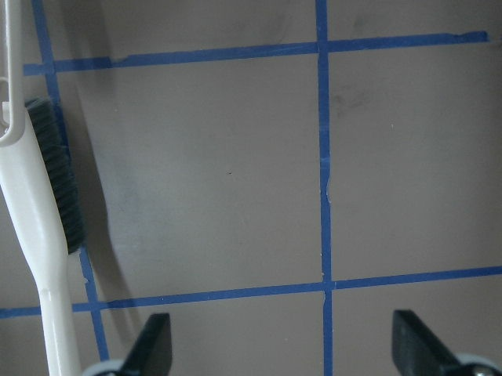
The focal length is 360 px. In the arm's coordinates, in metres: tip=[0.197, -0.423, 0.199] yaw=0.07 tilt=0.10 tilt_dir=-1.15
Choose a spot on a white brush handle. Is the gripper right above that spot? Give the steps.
White brush handle: at (25, 183)
Where the gripper would land: (258, 209)
Error right in the picture ~ -0.191 m
Error up in the picture ~ 0.039 m
Picture right, in the arm's axes = (cos(yaw), sin(yaw)) = (cos(0.07), sin(0.07)) = (0.998, 0.070)
Picture up, in the arm's axes = (-sin(yaw), cos(yaw)) = (-0.070, 0.998)
Move = error right * picture right + error up * picture up = -0.191 * (0.998, 0.070) + 0.039 * (-0.070, 0.998) = (-0.193, 0.026) m
Goal = tip + move = (0.197, -0.423) + (-0.193, 0.026) = (0.004, -0.397) m
Length of the move = sqrt((-0.193)**2 + 0.026**2) = 0.195 m
Lined up (within 0.02 m)? 0.195 >= 0.02, so no
